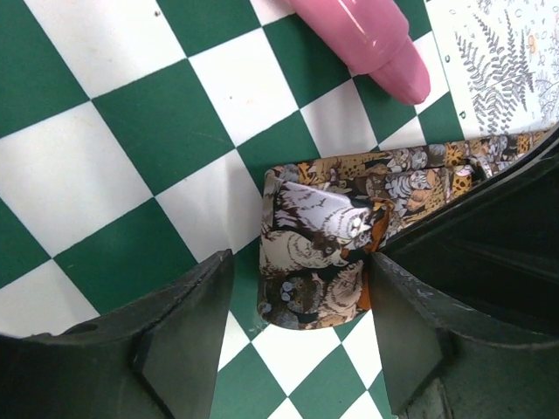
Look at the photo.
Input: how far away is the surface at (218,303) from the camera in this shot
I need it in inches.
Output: 4.9 inches
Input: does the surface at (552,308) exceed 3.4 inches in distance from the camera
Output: yep
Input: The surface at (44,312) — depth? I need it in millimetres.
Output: 122 millimetres
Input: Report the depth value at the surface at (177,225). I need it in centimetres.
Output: 14.3 centimetres
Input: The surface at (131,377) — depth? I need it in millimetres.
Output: 64 millimetres
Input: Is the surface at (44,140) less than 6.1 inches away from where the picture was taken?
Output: yep
